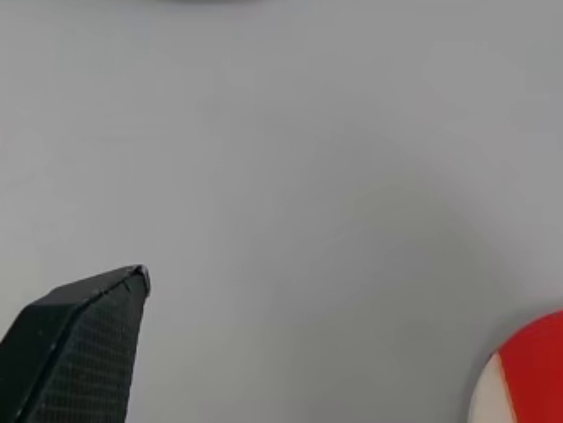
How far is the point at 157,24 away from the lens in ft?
1.118

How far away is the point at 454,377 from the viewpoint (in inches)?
9.97

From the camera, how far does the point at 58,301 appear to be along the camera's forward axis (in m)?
0.082

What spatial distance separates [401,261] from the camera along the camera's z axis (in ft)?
0.914

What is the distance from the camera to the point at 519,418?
0.241 metres

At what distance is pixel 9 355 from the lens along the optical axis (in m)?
0.072

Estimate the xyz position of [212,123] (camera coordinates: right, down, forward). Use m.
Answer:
(-0.032, -0.040, 0.308)

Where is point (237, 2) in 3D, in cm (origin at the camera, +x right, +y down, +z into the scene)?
(-2.3, -10.9, 35.5)

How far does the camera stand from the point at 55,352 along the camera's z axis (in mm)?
72

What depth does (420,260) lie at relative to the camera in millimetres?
280

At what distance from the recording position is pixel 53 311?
0.258 ft

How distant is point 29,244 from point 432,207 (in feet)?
0.554

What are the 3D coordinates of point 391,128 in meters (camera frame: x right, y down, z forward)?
(0.051, -0.039, 0.317)

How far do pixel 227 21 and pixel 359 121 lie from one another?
3.53 inches
